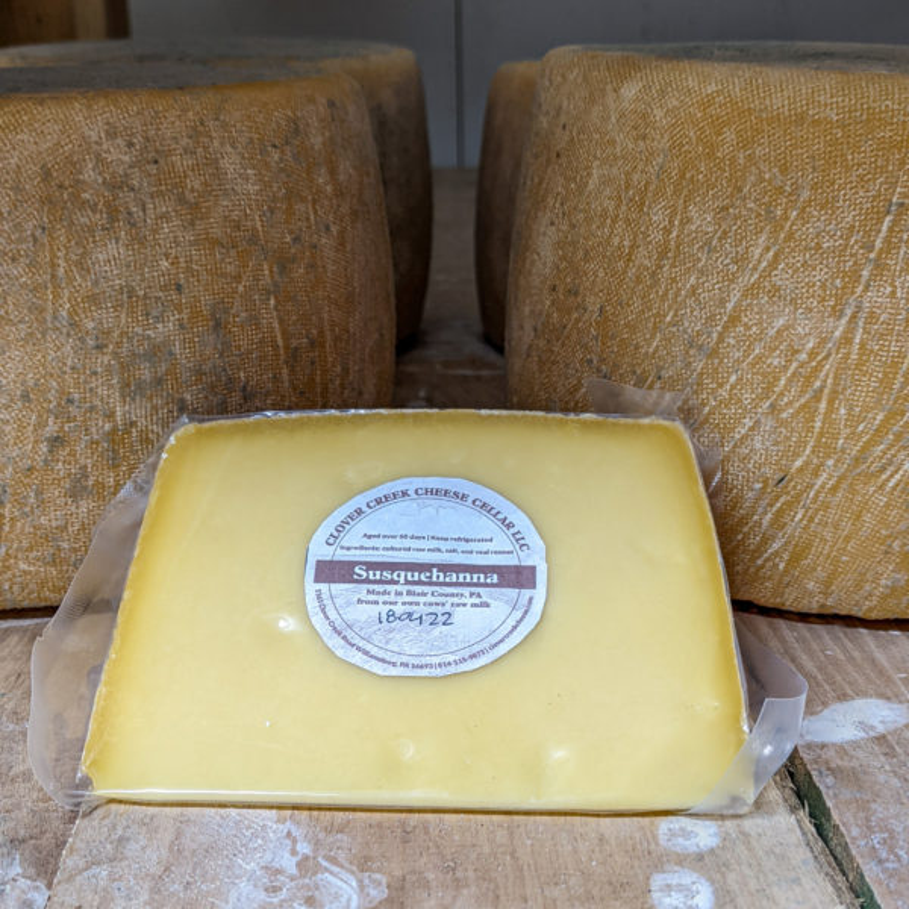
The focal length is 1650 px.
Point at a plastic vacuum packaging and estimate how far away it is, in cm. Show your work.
Location: (411, 621)
Opposite edges: (47, 627), (799, 676)
Apparent size = √((799 − 47)² + (676 − 627)²) = 754 px
Real size ≈ 17.6 cm
Distance = focal length × real size ÷ apparent size = 1650 × 17.6 ÷ 754 = 38.5 cm
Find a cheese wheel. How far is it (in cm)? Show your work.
Location: (500, 188)
Opposite edges: (488, 340), (512, 64)
Apparent size = √((512 − 488)² + (340 − 64)²) = 277 px
Real size ≈ 11.2 cm
Distance = focal length × real size ÷ apparent size = 1650 × 11.2 ÷ 277 = 66.7 cm
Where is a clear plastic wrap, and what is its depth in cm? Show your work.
Location: (96, 626)
Opposite edges: (35, 644), (799, 723)
Apparent size = √((799 − 35)² + (723 − 644)²) = 768 px
Real size ≈ 18.8 cm
Distance = focal length × real size ÷ apparent size = 1650 × 18.8 ÷ 768 = 40.4 cm
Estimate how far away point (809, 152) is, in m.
0.41
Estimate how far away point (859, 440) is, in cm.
42.1
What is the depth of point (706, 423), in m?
0.43
